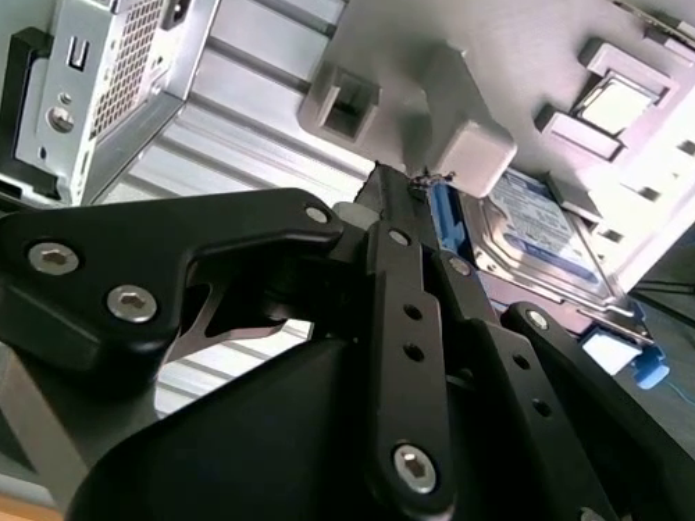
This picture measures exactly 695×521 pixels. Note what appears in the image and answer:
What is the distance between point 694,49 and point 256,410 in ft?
1.115

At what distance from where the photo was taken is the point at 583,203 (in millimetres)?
358

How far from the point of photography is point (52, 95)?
0.614 feet

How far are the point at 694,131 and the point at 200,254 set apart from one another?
0.382 m

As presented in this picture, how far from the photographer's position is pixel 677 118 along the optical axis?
355 millimetres

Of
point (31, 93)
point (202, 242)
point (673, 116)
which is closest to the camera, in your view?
point (202, 242)

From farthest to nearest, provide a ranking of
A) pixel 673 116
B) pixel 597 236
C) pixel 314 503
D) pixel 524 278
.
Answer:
pixel 597 236 > pixel 673 116 > pixel 524 278 > pixel 314 503

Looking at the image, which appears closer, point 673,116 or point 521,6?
point 521,6

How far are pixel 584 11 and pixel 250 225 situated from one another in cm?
30.0

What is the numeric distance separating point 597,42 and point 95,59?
27.8 centimetres

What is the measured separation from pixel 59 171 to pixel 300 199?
0.133m

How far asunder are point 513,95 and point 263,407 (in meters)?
0.321

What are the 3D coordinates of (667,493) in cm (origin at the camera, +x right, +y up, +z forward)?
(4.9, -3.5, 8.4)

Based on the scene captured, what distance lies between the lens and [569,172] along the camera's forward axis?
0.372m

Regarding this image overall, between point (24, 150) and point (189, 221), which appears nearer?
point (189, 221)

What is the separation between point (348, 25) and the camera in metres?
0.326

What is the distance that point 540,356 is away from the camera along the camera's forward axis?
111 mm

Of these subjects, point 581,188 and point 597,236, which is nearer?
point 581,188

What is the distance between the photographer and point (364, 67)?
34.0cm

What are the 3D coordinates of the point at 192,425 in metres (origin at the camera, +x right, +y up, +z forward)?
(-0.018, -0.020, 0.066)

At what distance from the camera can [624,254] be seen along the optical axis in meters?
0.417

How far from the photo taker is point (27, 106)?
7.57 inches

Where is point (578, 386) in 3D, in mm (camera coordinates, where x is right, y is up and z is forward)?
(44, -24, 105)
